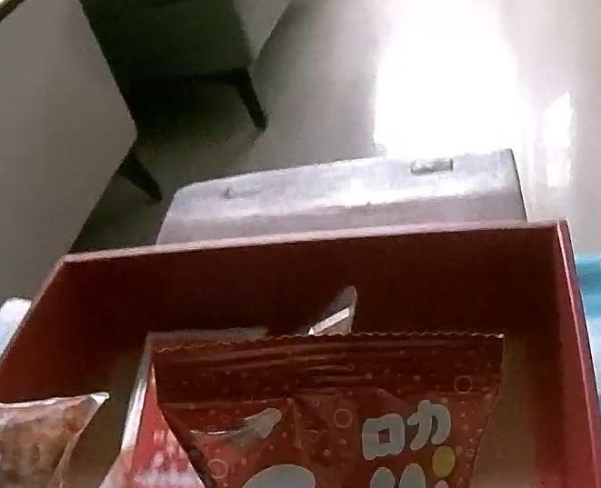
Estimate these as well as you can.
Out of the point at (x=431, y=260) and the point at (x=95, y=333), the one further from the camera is the point at (x=95, y=333).
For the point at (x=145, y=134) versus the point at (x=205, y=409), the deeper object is the point at (x=145, y=134).
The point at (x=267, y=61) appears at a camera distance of 126.0 cm.
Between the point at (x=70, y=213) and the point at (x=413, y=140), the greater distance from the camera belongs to the point at (x=413, y=140).
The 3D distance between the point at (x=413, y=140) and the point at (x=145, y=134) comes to 47.3 cm.
